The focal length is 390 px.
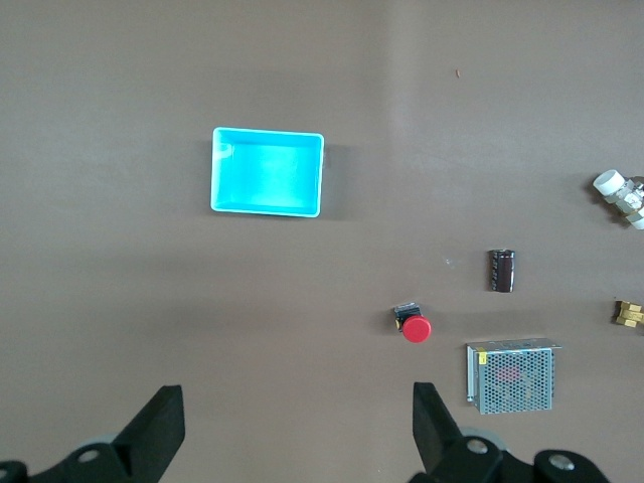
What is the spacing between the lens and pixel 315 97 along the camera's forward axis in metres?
0.564

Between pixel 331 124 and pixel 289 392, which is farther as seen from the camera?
pixel 289 392

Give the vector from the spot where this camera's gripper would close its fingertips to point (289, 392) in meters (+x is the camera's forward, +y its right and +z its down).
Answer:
(0.452, -0.046, 0.170)

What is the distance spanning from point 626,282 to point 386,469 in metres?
0.480

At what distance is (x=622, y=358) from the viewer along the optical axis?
61.2 centimetres

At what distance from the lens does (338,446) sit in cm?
62.7

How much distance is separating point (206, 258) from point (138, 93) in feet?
0.850

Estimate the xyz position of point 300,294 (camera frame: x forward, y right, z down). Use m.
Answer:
(0.598, -0.038, 0.074)

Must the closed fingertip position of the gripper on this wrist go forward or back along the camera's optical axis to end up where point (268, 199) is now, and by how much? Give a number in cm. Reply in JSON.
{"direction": "forward", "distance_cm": 41.5}

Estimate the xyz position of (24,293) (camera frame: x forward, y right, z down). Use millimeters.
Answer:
(595, -462, 73)

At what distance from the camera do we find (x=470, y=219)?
58.6 cm

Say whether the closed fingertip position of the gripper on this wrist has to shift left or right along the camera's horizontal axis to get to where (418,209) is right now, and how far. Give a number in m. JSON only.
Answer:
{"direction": "right", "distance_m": 0.149}

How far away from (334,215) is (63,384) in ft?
1.654

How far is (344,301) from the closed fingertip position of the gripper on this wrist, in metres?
0.438

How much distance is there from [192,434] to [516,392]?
0.510 m

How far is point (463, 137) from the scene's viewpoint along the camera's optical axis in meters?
0.571

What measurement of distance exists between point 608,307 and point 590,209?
15.7 centimetres

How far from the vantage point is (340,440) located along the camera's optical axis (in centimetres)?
62.6

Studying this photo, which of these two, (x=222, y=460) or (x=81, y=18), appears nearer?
(x=81, y=18)

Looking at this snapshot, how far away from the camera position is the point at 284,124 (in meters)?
0.568

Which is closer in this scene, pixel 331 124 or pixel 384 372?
pixel 331 124

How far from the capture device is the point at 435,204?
58.3 cm

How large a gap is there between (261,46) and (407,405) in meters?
0.587

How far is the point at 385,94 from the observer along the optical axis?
1.849 ft

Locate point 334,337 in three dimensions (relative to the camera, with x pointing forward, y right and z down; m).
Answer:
(0.606, 0.015, 0.142)
